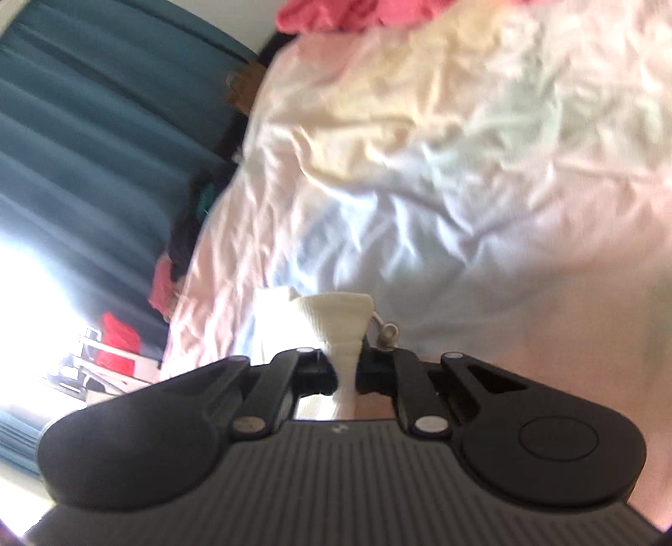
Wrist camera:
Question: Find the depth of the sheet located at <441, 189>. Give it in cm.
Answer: 24.3cm

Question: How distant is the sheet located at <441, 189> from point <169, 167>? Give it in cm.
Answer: 158.0cm

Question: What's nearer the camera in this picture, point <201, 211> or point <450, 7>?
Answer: point <450, 7>

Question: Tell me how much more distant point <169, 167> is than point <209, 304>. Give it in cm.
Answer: 89.4cm

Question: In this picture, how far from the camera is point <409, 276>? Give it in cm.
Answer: 23.5cm

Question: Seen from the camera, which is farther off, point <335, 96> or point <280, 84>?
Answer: point <280, 84>

